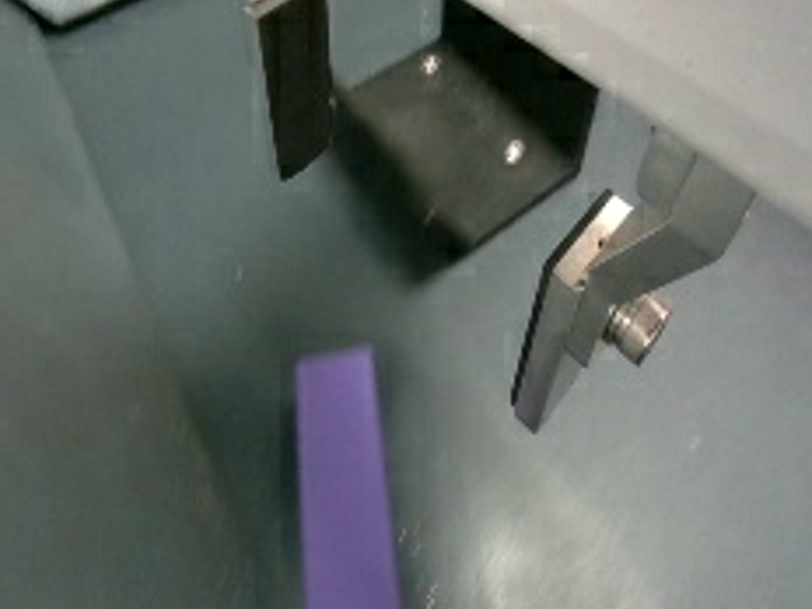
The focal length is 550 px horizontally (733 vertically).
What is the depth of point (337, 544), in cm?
19.4
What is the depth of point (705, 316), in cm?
25.5
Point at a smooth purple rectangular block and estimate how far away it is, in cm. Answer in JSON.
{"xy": [351, 600], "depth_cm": 18.5}
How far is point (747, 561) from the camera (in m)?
0.20
